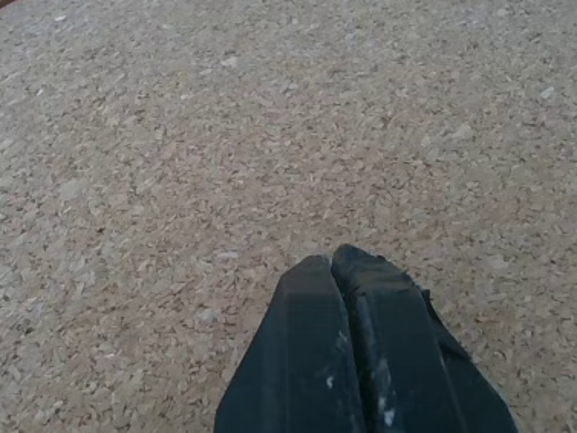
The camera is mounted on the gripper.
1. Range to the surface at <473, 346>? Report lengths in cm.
About 9.7 cm.
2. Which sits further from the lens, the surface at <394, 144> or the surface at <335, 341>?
I think the surface at <394, 144>.
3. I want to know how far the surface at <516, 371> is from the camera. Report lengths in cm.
Maybe 9.4 cm.
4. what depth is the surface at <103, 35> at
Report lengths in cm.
About 16.4 cm.
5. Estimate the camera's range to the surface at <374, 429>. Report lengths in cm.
6.1 cm from the camera.
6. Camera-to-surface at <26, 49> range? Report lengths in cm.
The depth is 16.2 cm.
